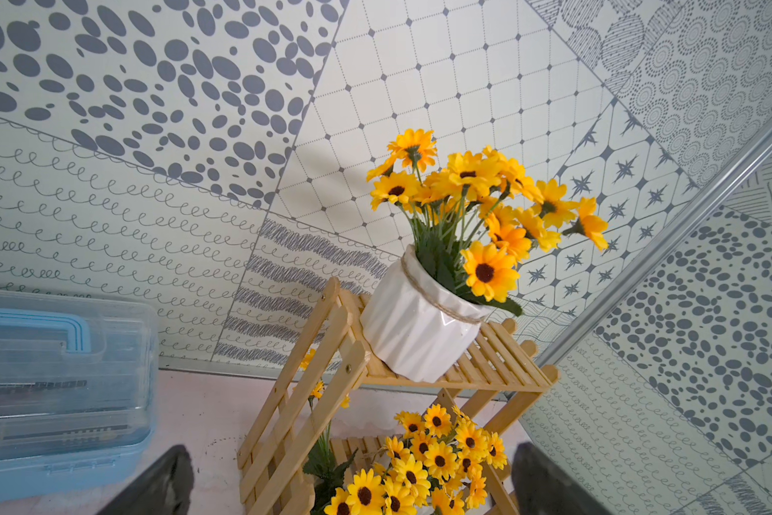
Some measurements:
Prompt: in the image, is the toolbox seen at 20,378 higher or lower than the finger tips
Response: higher

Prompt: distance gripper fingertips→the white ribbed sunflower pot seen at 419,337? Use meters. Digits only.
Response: 0.171

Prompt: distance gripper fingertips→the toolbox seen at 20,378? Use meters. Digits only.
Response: 0.381

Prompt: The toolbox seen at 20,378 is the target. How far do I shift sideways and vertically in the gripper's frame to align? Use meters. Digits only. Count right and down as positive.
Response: [-0.311, 0.133]

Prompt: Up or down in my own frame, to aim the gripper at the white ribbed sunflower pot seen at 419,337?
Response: down

